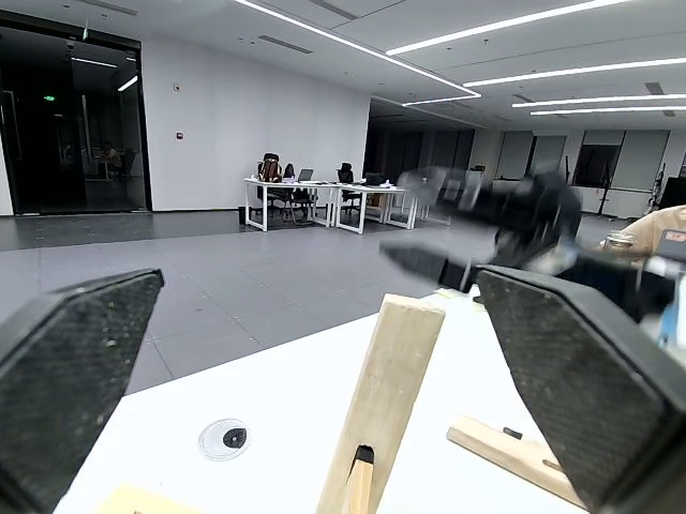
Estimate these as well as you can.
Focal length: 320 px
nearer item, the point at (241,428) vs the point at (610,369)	The point at (610,369)
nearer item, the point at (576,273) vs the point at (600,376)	The point at (600,376)
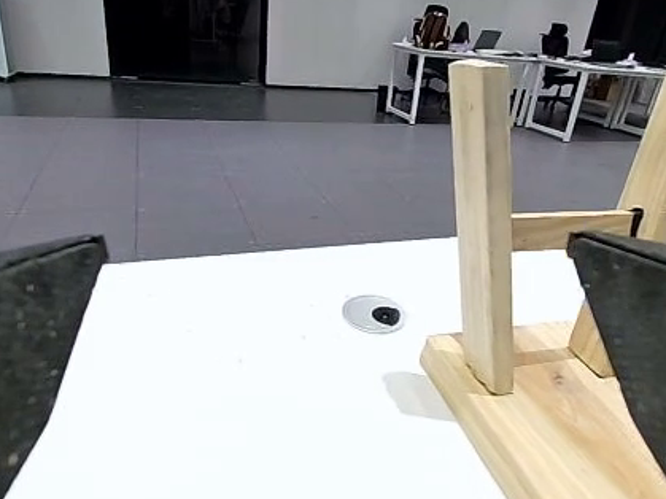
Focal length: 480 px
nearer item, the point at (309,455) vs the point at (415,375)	The point at (309,455)
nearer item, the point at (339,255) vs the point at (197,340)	The point at (197,340)
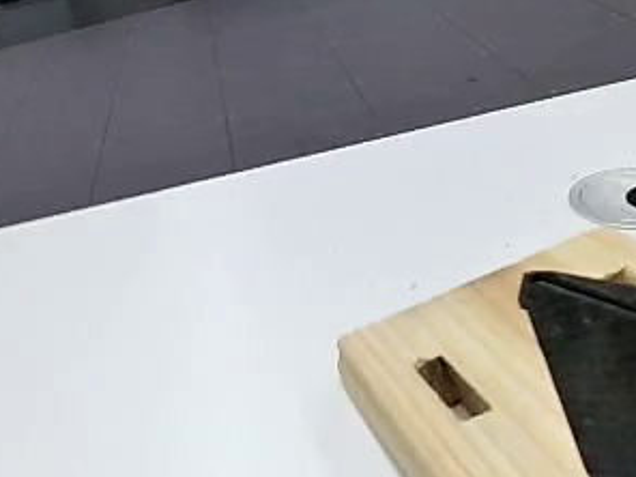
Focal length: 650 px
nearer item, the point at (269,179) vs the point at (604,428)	The point at (604,428)
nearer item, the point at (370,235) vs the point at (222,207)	The point at (370,235)
